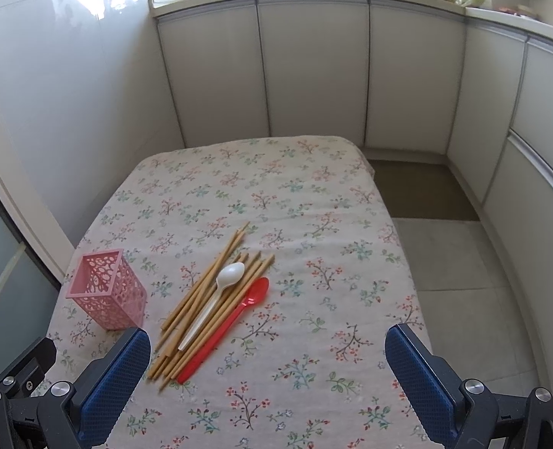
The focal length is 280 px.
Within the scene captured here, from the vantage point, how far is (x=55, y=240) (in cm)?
40.0

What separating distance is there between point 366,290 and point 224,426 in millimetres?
258

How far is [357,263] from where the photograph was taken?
1.355 feet

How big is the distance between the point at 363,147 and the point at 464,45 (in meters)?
0.65

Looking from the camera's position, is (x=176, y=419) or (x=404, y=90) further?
(x=404, y=90)

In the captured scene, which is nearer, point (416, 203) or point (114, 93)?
point (114, 93)

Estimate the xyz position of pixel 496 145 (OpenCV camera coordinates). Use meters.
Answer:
(0.719, -0.271, 0.701)

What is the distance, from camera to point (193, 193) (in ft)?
1.92

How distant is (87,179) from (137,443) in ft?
2.10

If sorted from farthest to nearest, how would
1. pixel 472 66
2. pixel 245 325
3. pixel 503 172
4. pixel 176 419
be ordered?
pixel 472 66 > pixel 503 172 > pixel 245 325 > pixel 176 419

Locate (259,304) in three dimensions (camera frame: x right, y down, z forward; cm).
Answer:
(-2.3, 10.8, 37.8)

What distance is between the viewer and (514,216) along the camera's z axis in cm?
63.6

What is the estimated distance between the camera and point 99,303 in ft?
0.98

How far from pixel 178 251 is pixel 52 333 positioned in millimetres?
272

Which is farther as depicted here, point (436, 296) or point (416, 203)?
point (416, 203)

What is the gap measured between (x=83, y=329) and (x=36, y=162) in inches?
15.15

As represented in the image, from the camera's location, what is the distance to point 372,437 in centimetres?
23.4

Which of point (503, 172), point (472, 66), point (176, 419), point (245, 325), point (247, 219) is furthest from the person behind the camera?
point (472, 66)

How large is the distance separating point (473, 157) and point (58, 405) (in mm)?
1189

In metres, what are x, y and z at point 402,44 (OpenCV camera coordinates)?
(0.460, -0.668, 0.817)

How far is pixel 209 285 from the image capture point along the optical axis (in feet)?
1.29

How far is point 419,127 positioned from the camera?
1.04 meters

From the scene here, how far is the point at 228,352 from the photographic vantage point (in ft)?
1.07
